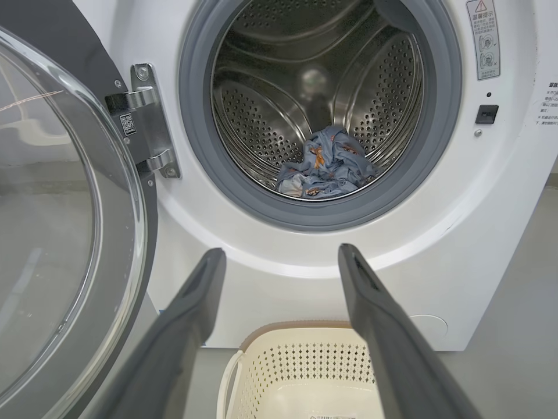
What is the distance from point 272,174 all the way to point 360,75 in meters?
0.28

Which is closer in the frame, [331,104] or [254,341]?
[254,341]

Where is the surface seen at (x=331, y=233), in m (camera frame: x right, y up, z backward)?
(0.076, -0.035, -0.413)

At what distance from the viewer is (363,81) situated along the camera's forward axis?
57.9 centimetres

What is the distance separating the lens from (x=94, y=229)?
10.26 inches

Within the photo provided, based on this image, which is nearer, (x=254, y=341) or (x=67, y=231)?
(x=67, y=231)

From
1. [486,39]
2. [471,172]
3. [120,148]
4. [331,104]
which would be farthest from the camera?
[331,104]

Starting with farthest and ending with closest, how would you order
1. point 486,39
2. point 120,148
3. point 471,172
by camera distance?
point 471,172 → point 486,39 → point 120,148

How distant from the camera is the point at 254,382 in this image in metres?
0.46

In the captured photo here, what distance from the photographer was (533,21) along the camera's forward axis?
239 mm

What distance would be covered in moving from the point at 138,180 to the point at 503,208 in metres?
0.41

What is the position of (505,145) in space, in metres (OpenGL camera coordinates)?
(0.260, 0.073, -0.310)

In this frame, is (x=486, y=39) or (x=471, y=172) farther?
(x=471, y=172)

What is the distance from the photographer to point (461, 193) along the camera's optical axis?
353 mm

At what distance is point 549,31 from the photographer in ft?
0.79

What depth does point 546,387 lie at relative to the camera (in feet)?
1.47

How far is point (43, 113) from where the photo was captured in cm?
19.9

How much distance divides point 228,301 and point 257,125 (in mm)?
350

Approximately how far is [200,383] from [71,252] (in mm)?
400

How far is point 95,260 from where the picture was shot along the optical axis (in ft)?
0.86

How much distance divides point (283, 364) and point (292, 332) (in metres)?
0.07

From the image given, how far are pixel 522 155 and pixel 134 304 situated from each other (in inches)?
16.66

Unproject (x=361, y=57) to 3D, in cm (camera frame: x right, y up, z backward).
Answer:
(16.4, 30.3, -55.3)
